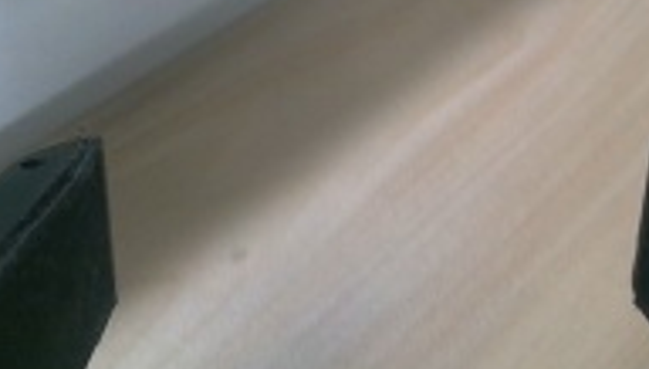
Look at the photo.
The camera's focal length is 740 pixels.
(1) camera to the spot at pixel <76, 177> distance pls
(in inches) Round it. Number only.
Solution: 3
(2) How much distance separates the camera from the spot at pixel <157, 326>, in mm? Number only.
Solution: 157
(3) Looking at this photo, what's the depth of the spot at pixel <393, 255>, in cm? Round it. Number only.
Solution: 17
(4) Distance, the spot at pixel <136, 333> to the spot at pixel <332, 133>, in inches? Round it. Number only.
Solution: 3
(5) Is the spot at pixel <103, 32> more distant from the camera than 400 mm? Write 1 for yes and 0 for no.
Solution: 0
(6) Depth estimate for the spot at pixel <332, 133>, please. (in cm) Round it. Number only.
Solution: 18
